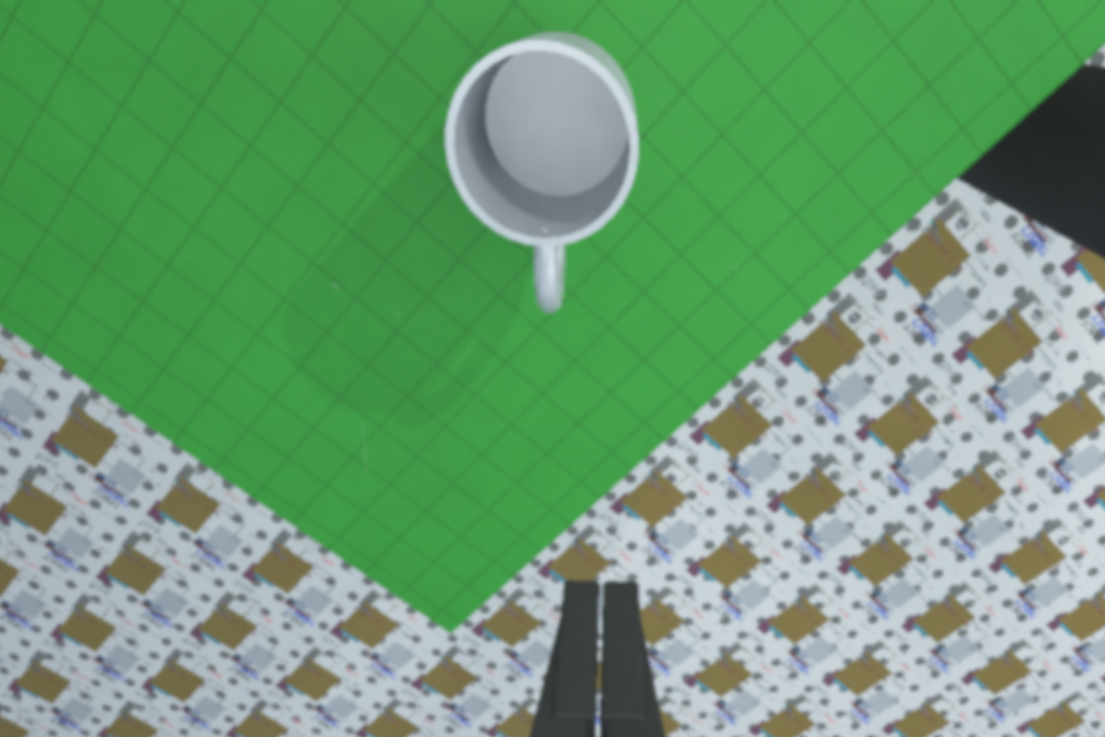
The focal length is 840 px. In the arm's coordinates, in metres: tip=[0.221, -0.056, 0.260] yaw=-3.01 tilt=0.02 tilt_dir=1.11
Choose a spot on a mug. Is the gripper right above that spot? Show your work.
Mug: pixel (544, 146)
Where the gripper would land: (615, 242)
Gap right in the picture ≈ -0.033 m
Gap up in the picture ≈ 0.042 m
Picture right, in the arm's axes = (cos(yaw), sin(yaw)) = (cos(-3.01), sin(-3.01)) = (-0.991, -0.131)
Picture up, in the arm's axes = (-sin(yaw), cos(yaw)) = (0.131, -0.991)
Move = gap right · picture right + gap up · picture up = -0.033 · (-0.991, -0.131) + 0.042 · (0.131, -0.991) = (0.038, -0.037) m
New position = tip + move = (0.221, -0.056) + (0.038, -0.037) = (0.259, -0.093) m
Length of the move = √(0.038² + (-0.037)²) = 0.053 m
Lined up (within 0.02 m)? 0.053 ≥ 0.02, so no
